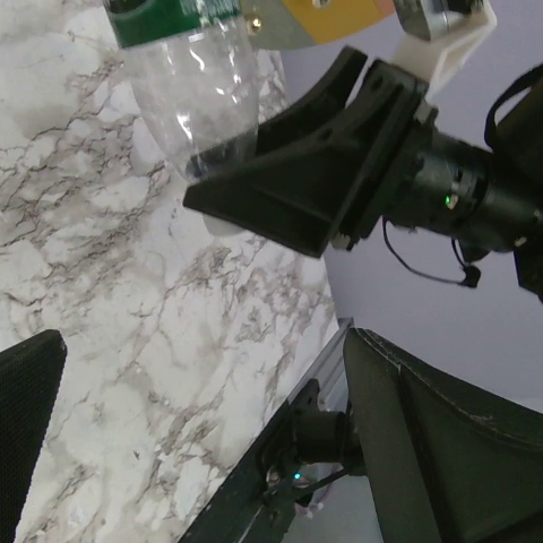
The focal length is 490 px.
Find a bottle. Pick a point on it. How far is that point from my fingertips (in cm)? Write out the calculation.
Where the fingertips would meet: pixel (202, 339), depth ≈ 14.9 cm
Bottle: pixel (183, 36), depth ≈ 22.1 cm
Ahead = object depth − fingertip depth = 22.1 − 14.9 = 7.2 cm
Right of the fingertips ≈ -1.2 cm
Down from the fingertips ≈ -12.8 cm
Distance = √(ahead² + right² + down²) = √(7.2² + (-1.2)² + (-12.8)²) = 14.7 cm
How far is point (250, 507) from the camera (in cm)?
52.0
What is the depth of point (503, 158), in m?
0.28
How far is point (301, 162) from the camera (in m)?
0.25
